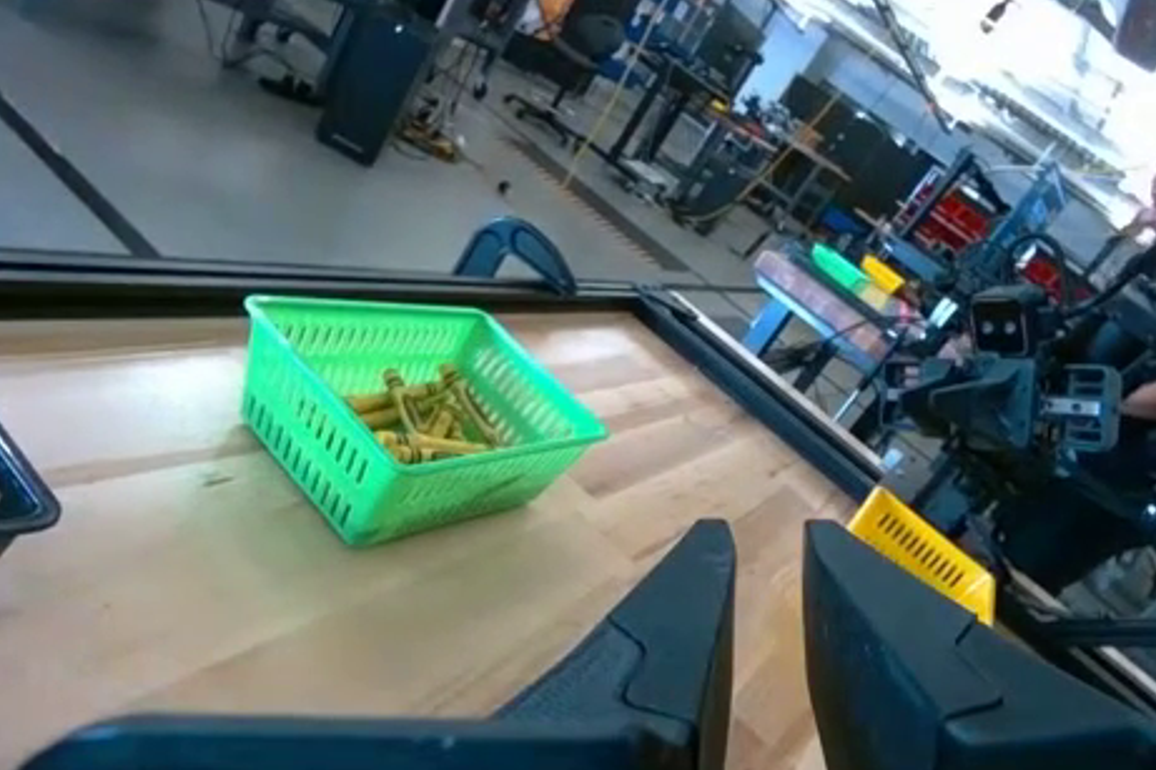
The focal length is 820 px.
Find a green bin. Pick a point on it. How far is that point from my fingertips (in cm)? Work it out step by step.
Where the fingertips would meet: pixel (775, 562), depth ≈ 11.0 cm
Green bin: pixel (324, 342), depth ≈ 38.0 cm
Forward = object depth - fingertip depth = 38.0 - 11.0 = 27.0 cm
Right of the fingertips ≈ -18.7 cm
Down from the fingertips ≈ -5.6 cm
Distance = sqrt(forward^2 + right^2 + down^2) = sqrt(27.0^2 + (-18.7)^2 + (-5.6)^2) = 33.3 cm
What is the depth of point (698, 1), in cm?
455.0
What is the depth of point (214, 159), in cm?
264.8
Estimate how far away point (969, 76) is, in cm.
419.2
